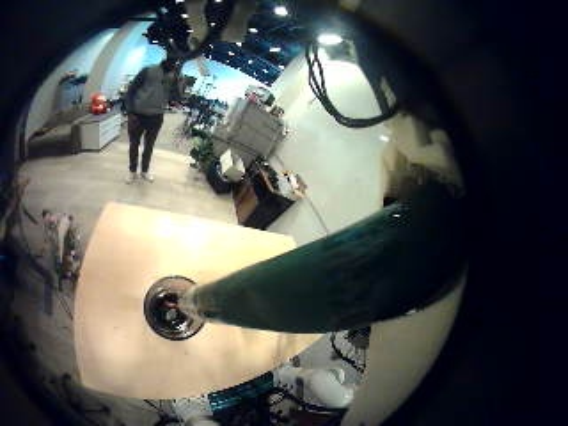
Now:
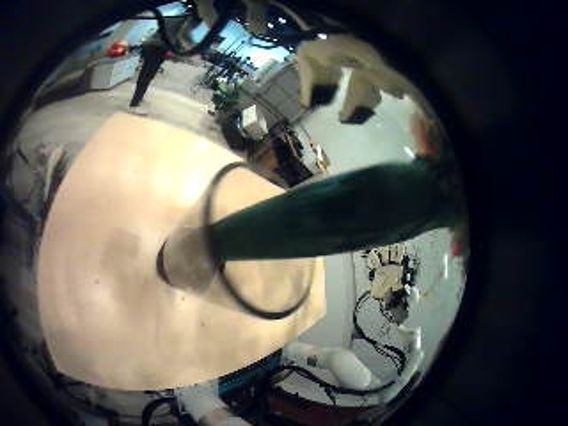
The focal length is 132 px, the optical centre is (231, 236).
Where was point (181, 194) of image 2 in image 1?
[163, 266]
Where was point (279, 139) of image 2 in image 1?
[256, 176]
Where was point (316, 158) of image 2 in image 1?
[292, 187]
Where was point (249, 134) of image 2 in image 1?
[229, 178]
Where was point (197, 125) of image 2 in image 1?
[184, 178]
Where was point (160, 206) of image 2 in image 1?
[149, 277]
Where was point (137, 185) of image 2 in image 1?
[133, 265]
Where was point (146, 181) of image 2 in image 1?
[138, 261]
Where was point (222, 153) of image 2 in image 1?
[192, 222]
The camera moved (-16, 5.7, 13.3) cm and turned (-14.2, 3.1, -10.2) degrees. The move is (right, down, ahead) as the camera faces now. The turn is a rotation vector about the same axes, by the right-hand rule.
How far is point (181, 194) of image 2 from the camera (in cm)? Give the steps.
Match in image 1: (163, 266)
Lens distortion: too large to triangulate
Depth ≈ 31.5 cm
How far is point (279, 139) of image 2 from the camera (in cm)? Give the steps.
Match in image 1: (256, 176)
Lens distortion: too large to triangulate
Depth ≈ 138.9 cm
